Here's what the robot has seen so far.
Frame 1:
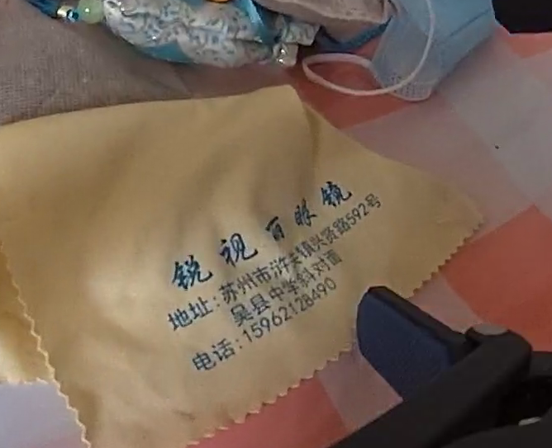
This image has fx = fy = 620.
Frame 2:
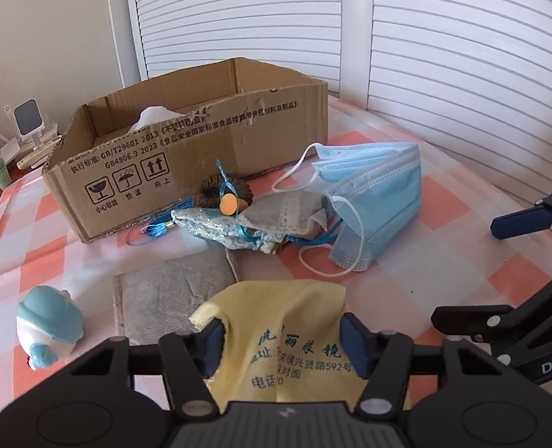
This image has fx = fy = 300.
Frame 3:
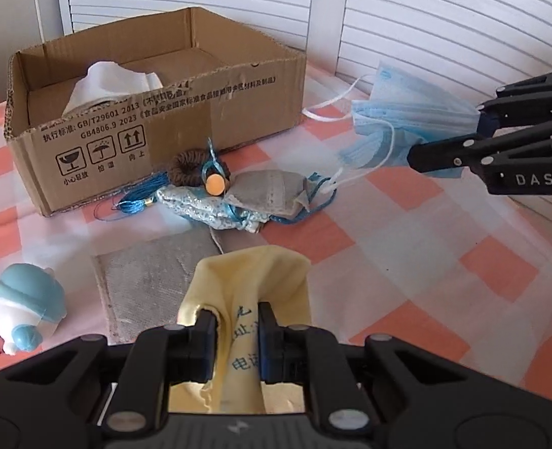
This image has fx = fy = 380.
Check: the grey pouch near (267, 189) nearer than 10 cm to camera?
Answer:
no
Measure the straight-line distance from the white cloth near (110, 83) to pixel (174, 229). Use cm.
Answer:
19.8 cm
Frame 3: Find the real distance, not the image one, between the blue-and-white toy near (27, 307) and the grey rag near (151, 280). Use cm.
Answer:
7.6 cm
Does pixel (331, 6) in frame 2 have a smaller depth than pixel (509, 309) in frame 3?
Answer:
no
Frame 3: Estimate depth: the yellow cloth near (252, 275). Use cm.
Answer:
14.9 cm
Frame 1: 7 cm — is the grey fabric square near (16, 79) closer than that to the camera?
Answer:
no
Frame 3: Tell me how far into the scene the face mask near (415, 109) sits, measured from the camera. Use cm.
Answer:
22.0 cm
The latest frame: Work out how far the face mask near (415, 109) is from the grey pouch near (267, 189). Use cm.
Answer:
10.9 cm
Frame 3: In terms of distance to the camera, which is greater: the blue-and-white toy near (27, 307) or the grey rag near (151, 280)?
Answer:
the grey rag
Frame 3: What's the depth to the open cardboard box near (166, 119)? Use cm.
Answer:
26.8 cm
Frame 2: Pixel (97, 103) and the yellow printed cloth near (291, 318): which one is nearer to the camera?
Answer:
the yellow printed cloth near (291, 318)
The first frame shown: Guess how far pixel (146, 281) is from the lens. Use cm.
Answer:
15.3 cm
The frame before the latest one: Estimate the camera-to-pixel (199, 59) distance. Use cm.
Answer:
67.9 cm
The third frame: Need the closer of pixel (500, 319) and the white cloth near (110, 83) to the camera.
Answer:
pixel (500, 319)
